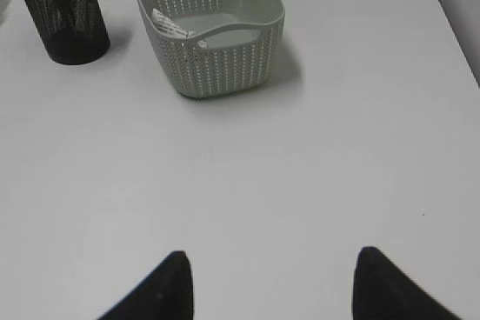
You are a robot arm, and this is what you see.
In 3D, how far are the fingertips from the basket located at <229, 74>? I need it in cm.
38.6 centimeters
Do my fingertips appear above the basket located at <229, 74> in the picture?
no
